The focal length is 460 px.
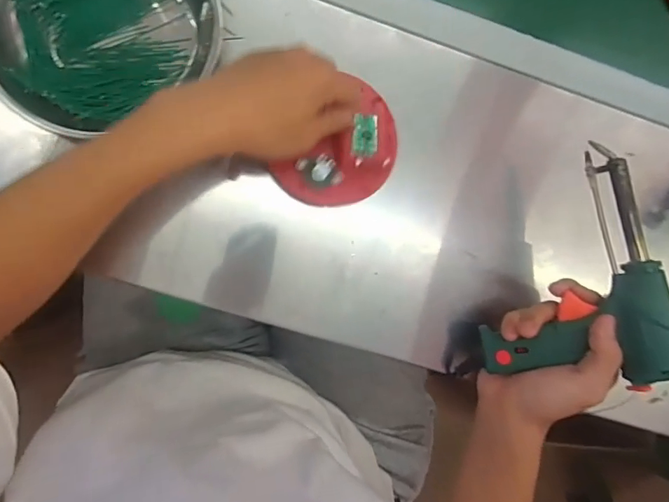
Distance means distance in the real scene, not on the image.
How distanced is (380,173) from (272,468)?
0.810ft

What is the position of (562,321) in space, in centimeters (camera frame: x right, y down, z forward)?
(18.3, 5.5, 39.8)

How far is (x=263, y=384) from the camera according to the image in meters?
0.47

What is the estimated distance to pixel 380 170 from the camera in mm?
406

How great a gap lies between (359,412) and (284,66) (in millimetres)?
382

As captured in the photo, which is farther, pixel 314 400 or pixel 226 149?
pixel 314 400

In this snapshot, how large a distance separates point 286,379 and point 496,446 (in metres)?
0.21

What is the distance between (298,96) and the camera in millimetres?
313

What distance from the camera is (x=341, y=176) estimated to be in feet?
1.31

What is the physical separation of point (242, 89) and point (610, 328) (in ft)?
1.09

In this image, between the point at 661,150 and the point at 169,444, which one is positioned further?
the point at 661,150

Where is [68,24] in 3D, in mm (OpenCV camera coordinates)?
(-227, -193, 358)

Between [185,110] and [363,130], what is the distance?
157 millimetres

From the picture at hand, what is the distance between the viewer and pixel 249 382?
0.46 meters

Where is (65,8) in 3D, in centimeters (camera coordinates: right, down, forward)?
(-22.9, -20.6, 35.5)

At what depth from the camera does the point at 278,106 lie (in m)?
0.31

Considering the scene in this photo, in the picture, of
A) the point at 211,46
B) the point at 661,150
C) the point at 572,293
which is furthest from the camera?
the point at 661,150

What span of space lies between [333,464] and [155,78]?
0.35 meters

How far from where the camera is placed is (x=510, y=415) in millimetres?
413

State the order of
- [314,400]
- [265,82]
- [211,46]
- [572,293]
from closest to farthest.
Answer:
[265,82] < [211,46] < [572,293] < [314,400]

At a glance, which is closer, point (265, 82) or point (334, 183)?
point (265, 82)

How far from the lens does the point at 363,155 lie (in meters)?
0.40

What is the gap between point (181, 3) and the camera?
37.9cm
